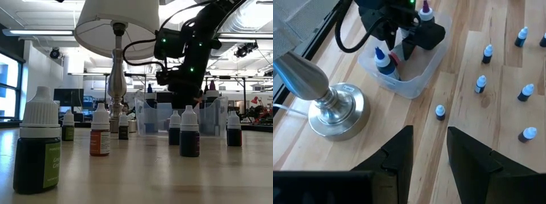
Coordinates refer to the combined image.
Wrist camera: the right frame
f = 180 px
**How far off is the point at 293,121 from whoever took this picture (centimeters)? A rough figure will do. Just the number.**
44

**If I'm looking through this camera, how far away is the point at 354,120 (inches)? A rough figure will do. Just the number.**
15

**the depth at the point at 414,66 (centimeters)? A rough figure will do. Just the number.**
46

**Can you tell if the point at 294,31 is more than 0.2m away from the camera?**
nope

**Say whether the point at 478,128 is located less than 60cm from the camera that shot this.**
yep

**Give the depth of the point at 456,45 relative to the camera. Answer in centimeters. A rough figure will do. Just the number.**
47

